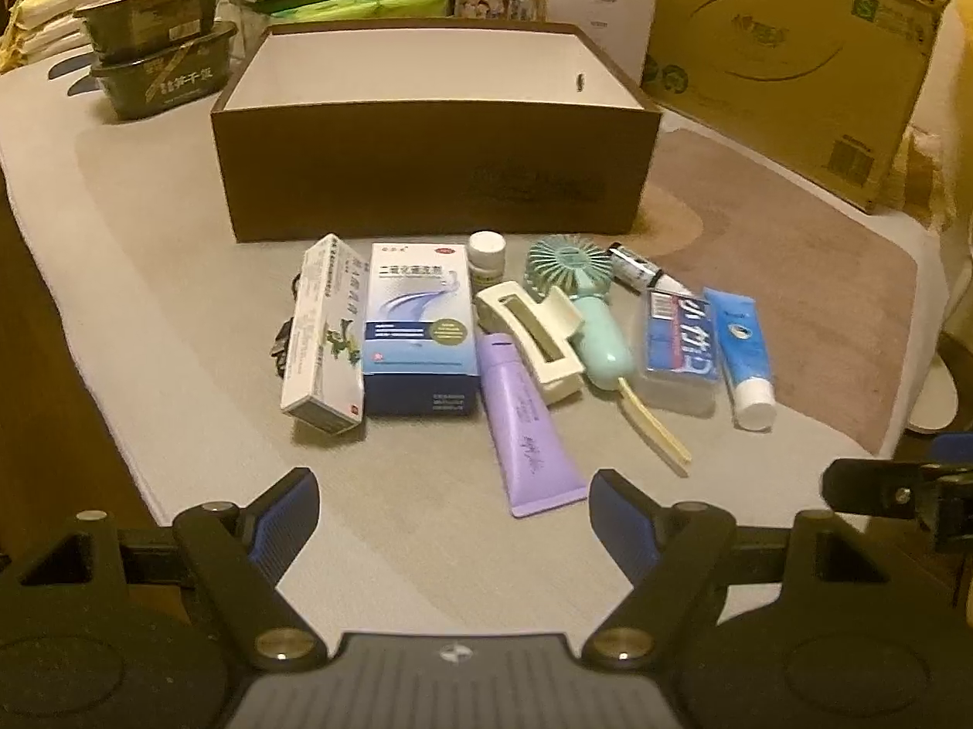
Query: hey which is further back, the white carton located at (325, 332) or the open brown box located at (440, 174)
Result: The open brown box.
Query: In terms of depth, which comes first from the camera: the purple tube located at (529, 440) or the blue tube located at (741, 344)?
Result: The purple tube.
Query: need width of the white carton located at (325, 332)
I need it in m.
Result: About 0.04 meters.
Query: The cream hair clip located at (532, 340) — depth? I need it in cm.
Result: About 37 centimeters.
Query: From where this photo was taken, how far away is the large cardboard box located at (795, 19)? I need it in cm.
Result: About 50 centimeters.
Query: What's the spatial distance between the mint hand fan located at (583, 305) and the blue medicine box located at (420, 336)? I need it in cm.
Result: About 12 centimeters.
